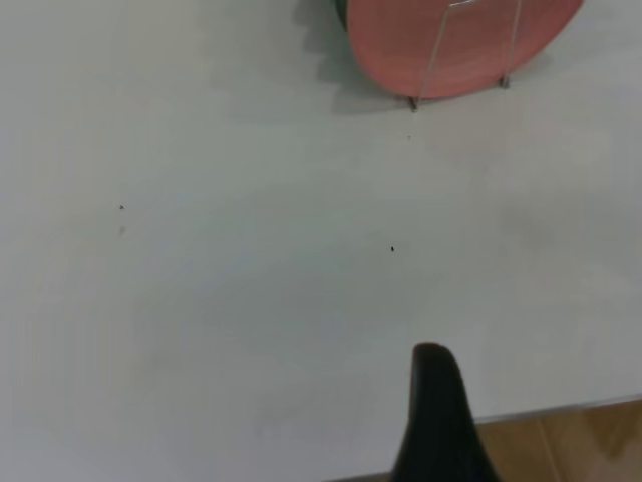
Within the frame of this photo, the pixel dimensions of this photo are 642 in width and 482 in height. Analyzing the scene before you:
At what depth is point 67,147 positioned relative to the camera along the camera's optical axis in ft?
1.794

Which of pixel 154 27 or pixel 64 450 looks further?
pixel 154 27

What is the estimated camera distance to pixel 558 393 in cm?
43.8

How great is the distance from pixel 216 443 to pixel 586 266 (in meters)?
0.307

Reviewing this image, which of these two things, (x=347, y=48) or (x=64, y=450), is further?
(x=347, y=48)

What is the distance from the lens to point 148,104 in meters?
0.563

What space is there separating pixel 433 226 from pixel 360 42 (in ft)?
0.505

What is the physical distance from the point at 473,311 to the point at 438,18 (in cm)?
21.9

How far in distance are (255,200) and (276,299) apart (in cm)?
9.1

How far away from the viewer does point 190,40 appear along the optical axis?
0.595m

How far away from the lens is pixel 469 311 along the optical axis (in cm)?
46.7

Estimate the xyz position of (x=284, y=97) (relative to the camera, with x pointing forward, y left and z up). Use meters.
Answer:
(0.559, 0.039, 0.137)

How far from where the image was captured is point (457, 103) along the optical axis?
549 millimetres

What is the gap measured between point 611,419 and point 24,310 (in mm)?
444

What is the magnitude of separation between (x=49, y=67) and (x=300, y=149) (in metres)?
0.259

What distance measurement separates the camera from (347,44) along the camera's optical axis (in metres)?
0.578

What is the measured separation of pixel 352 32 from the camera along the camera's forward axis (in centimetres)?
44.9

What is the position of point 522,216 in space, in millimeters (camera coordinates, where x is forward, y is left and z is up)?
(500, -157, 26)

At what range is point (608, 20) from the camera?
588mm

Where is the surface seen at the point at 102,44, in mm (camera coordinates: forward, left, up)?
(598, 217, 196)
